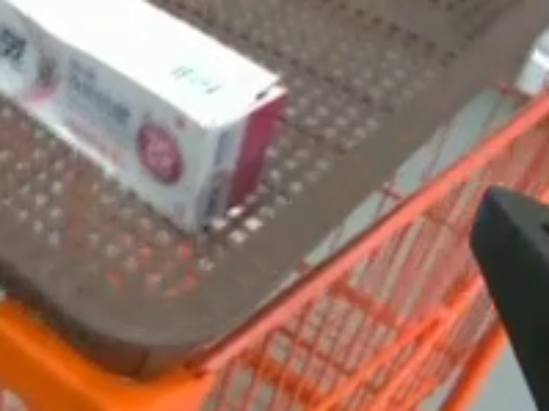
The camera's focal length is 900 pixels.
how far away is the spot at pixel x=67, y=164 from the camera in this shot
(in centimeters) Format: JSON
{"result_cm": 43}
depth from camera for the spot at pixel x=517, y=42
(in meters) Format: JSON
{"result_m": 0.39}
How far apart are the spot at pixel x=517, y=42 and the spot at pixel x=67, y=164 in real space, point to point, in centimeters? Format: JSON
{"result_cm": 20}
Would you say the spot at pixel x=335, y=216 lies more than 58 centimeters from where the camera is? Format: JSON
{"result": false}
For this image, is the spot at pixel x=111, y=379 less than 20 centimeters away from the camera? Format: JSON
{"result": false}
